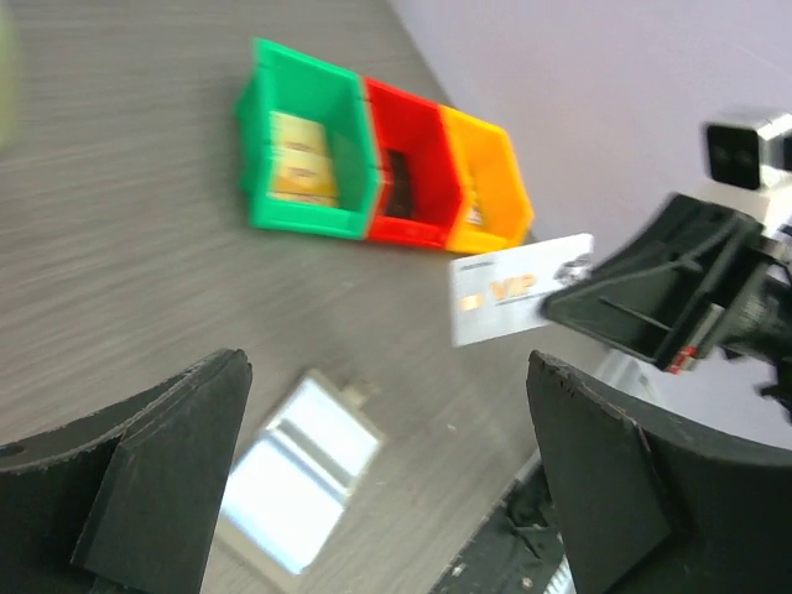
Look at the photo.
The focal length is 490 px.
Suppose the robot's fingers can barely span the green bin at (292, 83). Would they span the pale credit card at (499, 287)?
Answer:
yes
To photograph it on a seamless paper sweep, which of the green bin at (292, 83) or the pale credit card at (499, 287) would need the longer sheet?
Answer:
the green bin
